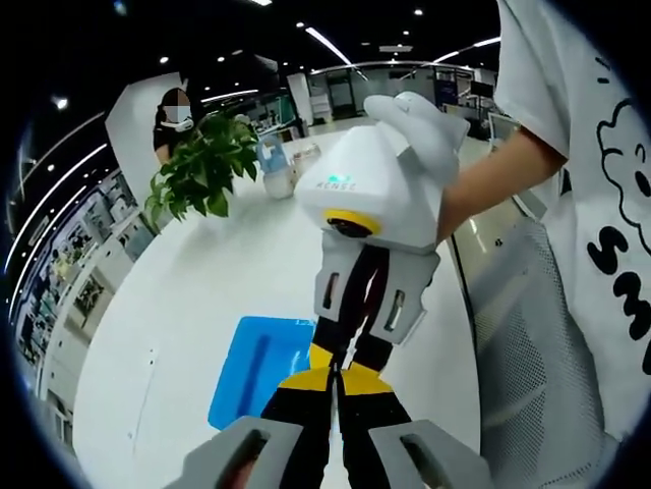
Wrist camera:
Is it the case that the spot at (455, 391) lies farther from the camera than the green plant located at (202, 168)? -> No
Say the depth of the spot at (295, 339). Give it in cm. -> That's 29.5 cm.
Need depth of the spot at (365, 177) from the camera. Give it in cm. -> Approximately 8.4 cm.
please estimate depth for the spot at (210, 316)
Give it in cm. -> 36.7 cm from the camera.
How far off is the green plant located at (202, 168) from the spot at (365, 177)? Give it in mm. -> 493 mm or so.
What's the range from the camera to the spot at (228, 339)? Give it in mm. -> Somewhere near 324 mm.
